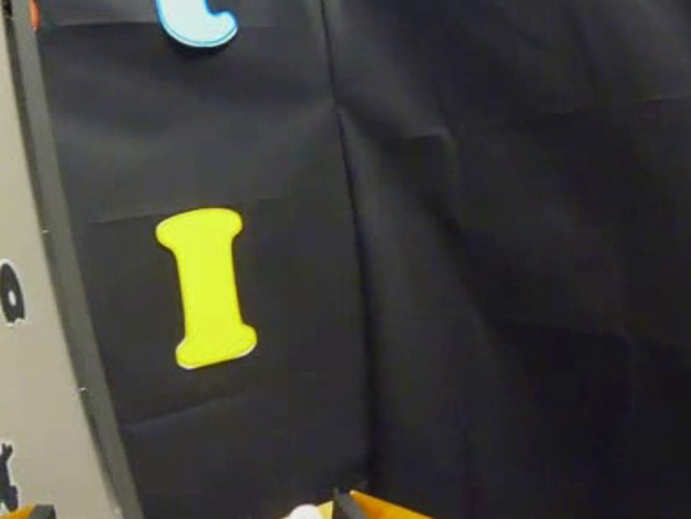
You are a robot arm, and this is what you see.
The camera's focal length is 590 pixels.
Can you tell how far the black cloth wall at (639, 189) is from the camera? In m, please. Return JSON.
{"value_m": 0.732}
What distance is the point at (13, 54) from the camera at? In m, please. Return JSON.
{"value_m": 0.348}
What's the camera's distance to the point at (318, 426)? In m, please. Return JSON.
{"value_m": 1.233}
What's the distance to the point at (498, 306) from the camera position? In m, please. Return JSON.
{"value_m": 1.006}
